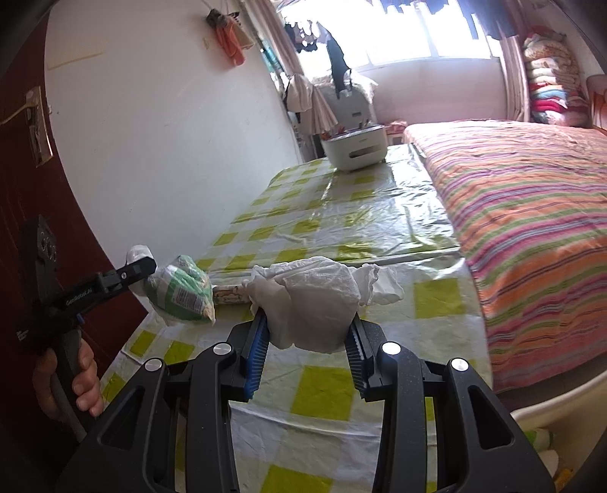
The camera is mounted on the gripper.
lens-to-small roll at (x=229, y=294) distance	33 cm
the spot at pixel (x=438, y=91) camera distance	177 cm
camera depth of the spot at pixel (x=358, y=299)	10 cm
